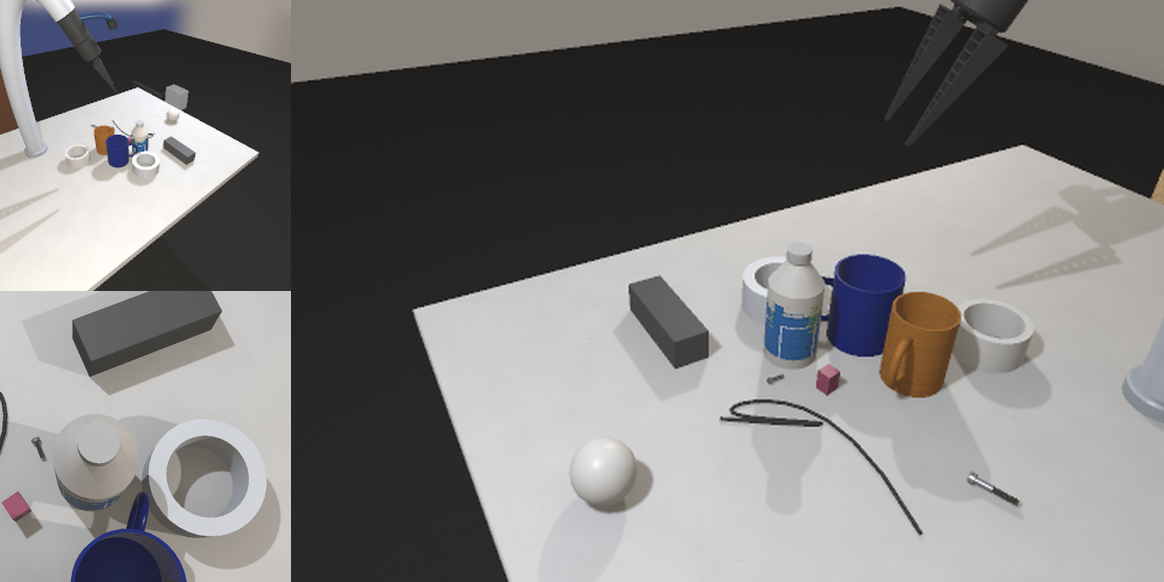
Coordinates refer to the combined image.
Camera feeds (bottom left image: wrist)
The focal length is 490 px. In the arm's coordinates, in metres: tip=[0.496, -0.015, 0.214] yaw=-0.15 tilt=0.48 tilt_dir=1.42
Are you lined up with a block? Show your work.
Block: pixel (17, 506)
Spot straight below the gripper: (74, 568)
Offset right in the picture ~ -0.054 m
Offset up in the picture ~ 0.055 m
Picture right, in the arm's axes = (cos(yaw), sin(yaw)) = (cos(-0.15), sin(-0.15)) = (0.989, -0.149)
Picture up, in the arm's axes = (-sin(yaw), cos(yaw)) = (0.149, 0.989)
Move = offset right * picture right + offset up * picture up = -0.054 * (0.989, -0.149) + 0.055 * (0.149, 0.989) = (-0.045, 0.062) m
New position = tip + move = (0.496, -0.015) + (-0.045, 0.062) = (0.451, 0.047) m
Distance to move = sqrt((-0.045)**2 + 0.062**2) = 0.077 m
Lined up (within 0.02 m)? 0.077 >= 0.02, so no
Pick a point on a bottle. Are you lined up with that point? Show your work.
Bottle: pixel (94, 463)
Spot straight below the gripper: (74, 568)
Offset right in the picture ~ 0.013 m
Offset up in the picture ~ 0.073 m
Picture right, in the arm's axes = (cos(yaw), sin(yaw)) = (cos(-0.15), sin(-0.15)) = (0.989, -0.149)
Picture up, in the arm's axes = (-sin(yaw), cos(yaw)) = (0.149, 0.989)
Move = offset right * picture right + offset up * picture up = 0.013 * (0.989, -0.149) + 0.073 * (0.149, 0.989) = (0.024, 0.070) m
New position = tip + move = (0.496, -0.015) + (0.024, 0.070) = (0.520, 0.055) m
Distance to move = sqrt(0.024**2 + 0.070**2) = 0.074 m
Lined up (within 0.02 m)? 0.074 >= 0.02, so no
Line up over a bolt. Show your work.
Bolt: pixel (38, 447)
Spot straight below the gripper: (74, 568)
Offset right in the picture ~ -0.038 m
Offset up in the picture ~ 0.117 m
Picture right, in the arm's axes = (cos(yaw), sin(yaw)) = (cos(-0.15), sin(-0.15)) = (0.989, -0.149)
Picture up, in the arm's axes = (-sin(yaw), cos(yaw)) = (0.149, 0.989)
Move = offset right * picture right + offset up * picture up = -0.038 * (0.989, -0.149) + 0.117 * (0.149, 0.989) = (-0.020, 0.121) m
New position = tip + move = (0.496, -0.015) + (-0.020, 0.121) = (0.476, 0.106) m
Distance to move = sqrt((-0.020)**2 + 0.121**2) = 0.123 m
Lined up before moving (within 0.02 m)? 0.123 >= 0.02, so no
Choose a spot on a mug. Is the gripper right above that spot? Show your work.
Mug: pixel (128, 553)
Spot straight below the gripper: (74, 568)
Offset right in the picture ~ 0.053 m
Offset up in the picture ~ 0.012 m
Picture right, in the arm's axes = (cos(yaw), sin(yaw)) = (cos(-0.15), sin(-0.15)) = (0.989, -0.149)
Picture up, in the arm's axes = (-sin(yaw), cos(yaw)) = (0.149, 0.989)
Move = offset right * picture right + offset up * picture up = 0.053 * (0.989, -0.149) + 0.012 * (0.149, 0.989) = (0.054, 0.004) m
New position = tip + move = (0.496, -0.015) + (0.054, 0.004) = (0.550, -0.011) m
Distance to move = sqrt(0.054**2 + 0.004**2) = 0.054 m
Lined up (within 0.02 m)? 0.054 >= 0.02, so no
